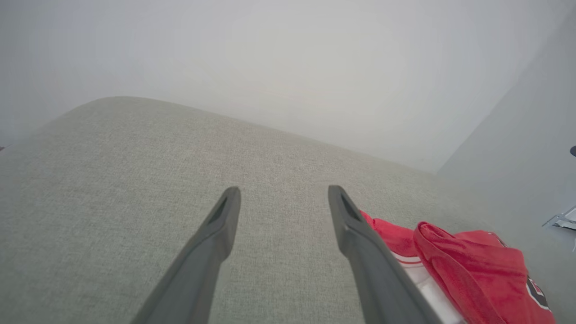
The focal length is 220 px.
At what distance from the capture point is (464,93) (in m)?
0.628

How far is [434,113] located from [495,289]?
0.601 meters

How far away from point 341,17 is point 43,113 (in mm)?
869

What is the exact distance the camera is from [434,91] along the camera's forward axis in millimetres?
623

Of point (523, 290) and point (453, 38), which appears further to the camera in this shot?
point (453, 38)

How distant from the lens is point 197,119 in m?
0.392

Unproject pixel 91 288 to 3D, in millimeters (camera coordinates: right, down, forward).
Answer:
(-143, 98, 155)

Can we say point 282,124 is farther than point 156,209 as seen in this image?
Yes

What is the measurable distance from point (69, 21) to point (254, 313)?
2.381 feet

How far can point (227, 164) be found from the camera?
0.300 meters

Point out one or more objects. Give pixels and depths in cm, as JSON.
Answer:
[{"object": "garment", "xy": [468, 265], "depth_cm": 18.1}]

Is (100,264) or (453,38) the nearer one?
(100,264)

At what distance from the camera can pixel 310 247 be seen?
0.757 feet

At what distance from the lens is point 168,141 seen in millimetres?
312

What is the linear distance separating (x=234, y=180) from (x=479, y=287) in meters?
0.255

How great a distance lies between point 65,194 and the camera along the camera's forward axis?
0.670 ft

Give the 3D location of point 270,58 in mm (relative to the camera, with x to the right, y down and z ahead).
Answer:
(-42, -243, 561)

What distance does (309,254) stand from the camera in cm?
22.5
